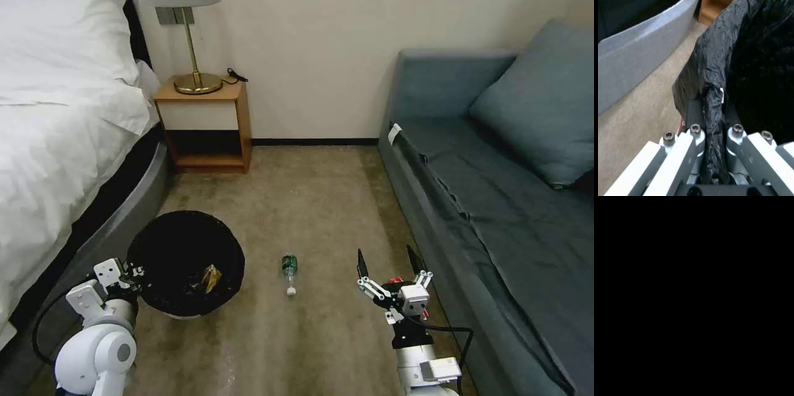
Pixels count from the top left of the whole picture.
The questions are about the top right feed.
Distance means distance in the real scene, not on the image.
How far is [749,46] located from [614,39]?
1.271ft

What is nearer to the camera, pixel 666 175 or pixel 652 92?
pixel 666 175

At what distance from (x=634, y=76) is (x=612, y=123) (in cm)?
15.2

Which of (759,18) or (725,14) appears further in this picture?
(759,18)

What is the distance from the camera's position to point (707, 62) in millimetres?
111

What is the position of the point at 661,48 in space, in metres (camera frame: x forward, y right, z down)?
(0.579, -0.150, -0.163)

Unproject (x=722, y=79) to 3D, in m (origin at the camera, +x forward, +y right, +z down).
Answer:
(0.107, 0.021, -0.011)

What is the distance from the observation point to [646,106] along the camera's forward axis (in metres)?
0.52

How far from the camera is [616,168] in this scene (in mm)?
394

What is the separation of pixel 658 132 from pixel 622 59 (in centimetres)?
22.0

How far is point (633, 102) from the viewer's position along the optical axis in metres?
0.52

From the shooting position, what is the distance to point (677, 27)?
2.049ft

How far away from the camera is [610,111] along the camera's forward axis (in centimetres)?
47.7

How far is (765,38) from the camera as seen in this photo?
17.6 cm

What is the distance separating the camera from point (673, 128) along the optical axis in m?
0.50

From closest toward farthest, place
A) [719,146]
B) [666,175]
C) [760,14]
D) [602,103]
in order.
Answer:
[666,175] → [719,146] → [760,14] → [602,103]

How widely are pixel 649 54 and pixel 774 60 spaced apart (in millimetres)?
457
